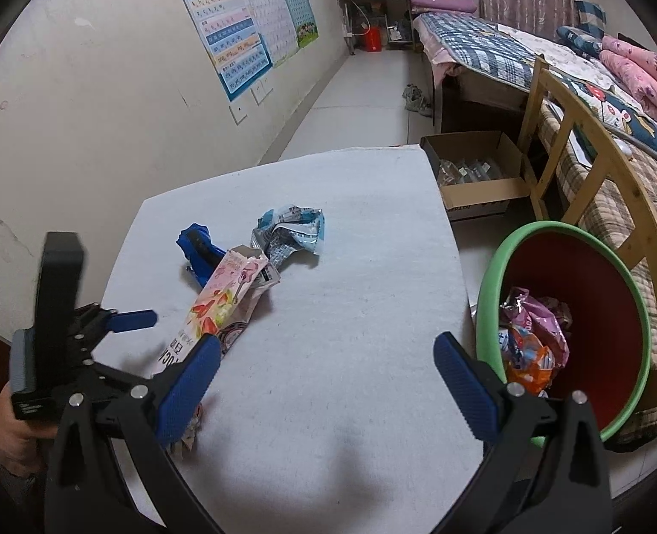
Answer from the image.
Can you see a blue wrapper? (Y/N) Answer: Y.
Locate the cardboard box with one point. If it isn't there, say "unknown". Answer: 474,172
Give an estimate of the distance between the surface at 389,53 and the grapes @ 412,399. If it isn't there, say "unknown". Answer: unknown
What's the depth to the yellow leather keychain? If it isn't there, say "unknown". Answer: unknown
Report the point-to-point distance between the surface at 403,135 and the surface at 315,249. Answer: My estimate is 106.6 cm.
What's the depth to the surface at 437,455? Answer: Close to 16.3 cm.
